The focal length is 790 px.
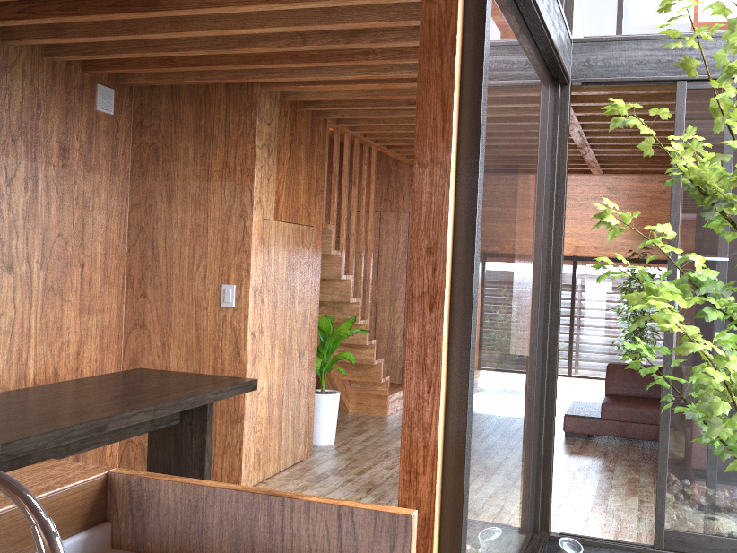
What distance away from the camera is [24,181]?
4020 mm

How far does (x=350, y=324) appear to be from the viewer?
603 centimetres

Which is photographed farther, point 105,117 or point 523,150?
point 105,117

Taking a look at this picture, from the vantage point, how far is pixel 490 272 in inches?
102

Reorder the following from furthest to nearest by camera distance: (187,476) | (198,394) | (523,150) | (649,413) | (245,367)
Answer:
(649,413), (245,367), (187,476), (198,394), (523,150)

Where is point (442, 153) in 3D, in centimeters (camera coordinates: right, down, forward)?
(19, -31, 200)

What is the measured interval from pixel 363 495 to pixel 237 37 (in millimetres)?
2576

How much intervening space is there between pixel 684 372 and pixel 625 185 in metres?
5.26

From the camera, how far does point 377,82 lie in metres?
4.28

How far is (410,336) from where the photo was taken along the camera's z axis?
79.9 inches

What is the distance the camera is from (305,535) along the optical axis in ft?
4.21

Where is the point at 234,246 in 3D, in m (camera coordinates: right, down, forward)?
(-0.76, -0.17, 4.55)

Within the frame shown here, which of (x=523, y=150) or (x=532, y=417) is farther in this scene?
(x=532, y=417)

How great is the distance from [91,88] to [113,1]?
1252mm

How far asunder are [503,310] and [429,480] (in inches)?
38.8

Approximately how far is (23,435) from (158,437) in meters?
1.47

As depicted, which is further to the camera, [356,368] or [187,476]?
[356,368]

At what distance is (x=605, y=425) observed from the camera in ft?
20.5

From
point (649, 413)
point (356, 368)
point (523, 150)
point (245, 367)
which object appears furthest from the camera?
point (356, 368)

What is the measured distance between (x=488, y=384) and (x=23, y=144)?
2696 millimetres

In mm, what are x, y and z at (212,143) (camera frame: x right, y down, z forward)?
(-895, -760, 4599)

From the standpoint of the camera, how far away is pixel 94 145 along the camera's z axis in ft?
14.7

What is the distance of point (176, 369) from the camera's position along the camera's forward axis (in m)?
4.68
